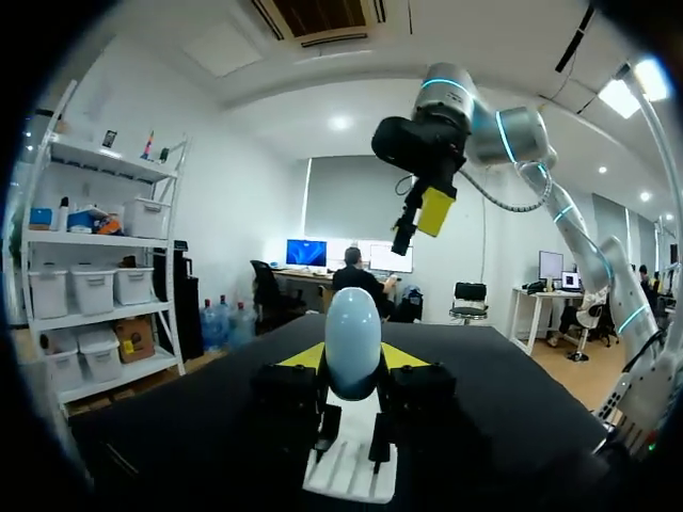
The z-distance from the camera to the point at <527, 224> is 225 centimetres.
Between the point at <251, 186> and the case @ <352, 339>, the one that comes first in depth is the case @ <352, 339>.
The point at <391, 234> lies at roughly 297 centimetres from the camera.
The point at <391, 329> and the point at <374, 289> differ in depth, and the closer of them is the point at <391, 329>.
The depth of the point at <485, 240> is 263 centimetres.
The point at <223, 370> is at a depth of 32 centimetres.
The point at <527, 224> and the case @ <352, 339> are 319 centimetres apart.
